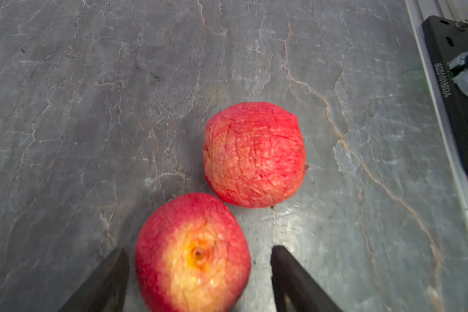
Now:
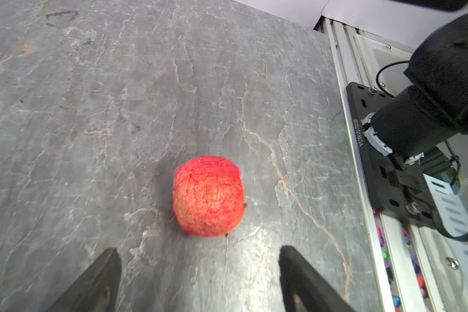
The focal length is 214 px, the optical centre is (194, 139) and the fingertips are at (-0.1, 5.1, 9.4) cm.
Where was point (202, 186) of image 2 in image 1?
[248, 139]
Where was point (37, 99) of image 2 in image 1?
[40, 48]
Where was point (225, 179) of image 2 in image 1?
[280, 130]
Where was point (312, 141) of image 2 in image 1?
[379, 91]
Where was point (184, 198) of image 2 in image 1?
[221, 156]
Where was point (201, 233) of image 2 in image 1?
[245, 203]
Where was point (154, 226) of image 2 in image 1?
[181, 194]
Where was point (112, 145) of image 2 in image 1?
[127, 99]
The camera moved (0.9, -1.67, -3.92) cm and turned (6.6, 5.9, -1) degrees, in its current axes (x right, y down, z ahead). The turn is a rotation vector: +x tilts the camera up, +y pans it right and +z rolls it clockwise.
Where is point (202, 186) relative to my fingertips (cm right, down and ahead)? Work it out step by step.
Same point in image 1: (248, 139)
Lens distortion: small
Without the rotation = (248, 139) rotated by (-6.6, -5.9, 1) degrees = (225, 164)
Parallax in x = 225 − 202 = 23 px
Pixels from centre = 225 − 194 = 31 px
Depth = (focal length × move right − pixels from centre × move ahead) / parallax = (214 × 0.9 − 31 × (-3.92)) / 23 = (192.6 − (-121.52)) / 23 = 314.12 / 23 = 13.7 cm
Right of the camera ≈ 0.6 cm
Down from the camera ≈ 2.8 cm
Offset = (right, down, depth) − fingertips = (0.6, 2.8, 13.7) − (-0.1, 5.1, 9.4) = (0.7, -2.3, 4.3) cm
Is that point where the fingertips would close? no
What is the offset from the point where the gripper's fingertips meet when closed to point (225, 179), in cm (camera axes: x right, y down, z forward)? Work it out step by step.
Same point in image 1: (280, 130)
Lens distortion: small
Without the rotation = (280, 130) rotated by (-6.6, -5.9, 1) degrees = (255, 156)
Parallax in x = 255 − 225 = 30 px
Pixels from centre = 255 − 194 = 61 px
Depth = (focal length × move right − pixels from centre × move ahead) / parallax = (214 × 0.9 − 61 × (-3.92)) / 30 = (192.6 − (-239.12)) / 30 = 431.72 / 30 = 14.4 cm
Right of the camera ≈ 2.1 cm
Down from the camera ≈ 2.5 cm
Offset = (right, down, depth) − fingertips = (2.1, 2.5, 14.4) − (-0.1, 5.1, 9.4) = (2.2, -2.6, 5.0) cm
Is that point where the fingertips would close? no
